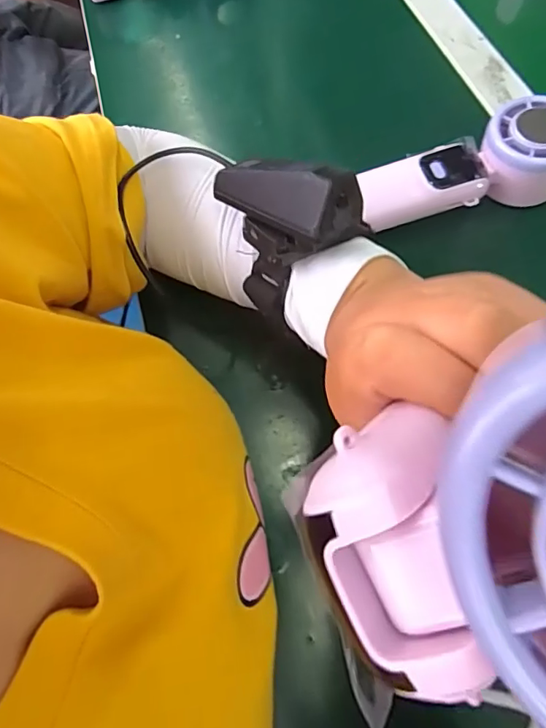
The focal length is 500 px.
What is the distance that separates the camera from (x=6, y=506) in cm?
17.1

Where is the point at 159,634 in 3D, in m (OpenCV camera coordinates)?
(-0.044, 0.089, 0.209)

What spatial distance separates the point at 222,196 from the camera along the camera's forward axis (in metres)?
0.233

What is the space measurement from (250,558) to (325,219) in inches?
5.95

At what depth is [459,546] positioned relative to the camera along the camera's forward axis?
81 millimetres

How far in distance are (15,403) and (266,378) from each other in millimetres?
175

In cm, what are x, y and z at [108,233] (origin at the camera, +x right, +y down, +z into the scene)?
(-8.4, -6.9, 23.6)

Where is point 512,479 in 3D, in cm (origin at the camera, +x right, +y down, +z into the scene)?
(3.0, 1.2, 7.6)

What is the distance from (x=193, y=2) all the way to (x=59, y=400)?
463 millimetres

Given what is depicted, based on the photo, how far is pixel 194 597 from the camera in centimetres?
22.3

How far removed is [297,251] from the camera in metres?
0.221

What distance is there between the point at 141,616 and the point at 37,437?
0.074 meters

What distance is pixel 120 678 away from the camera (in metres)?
0.196

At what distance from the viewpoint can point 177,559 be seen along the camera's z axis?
219mm

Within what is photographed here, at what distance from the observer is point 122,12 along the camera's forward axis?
42.8 centimetres

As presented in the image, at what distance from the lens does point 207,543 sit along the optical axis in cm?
23.1

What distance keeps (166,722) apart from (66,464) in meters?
0.090
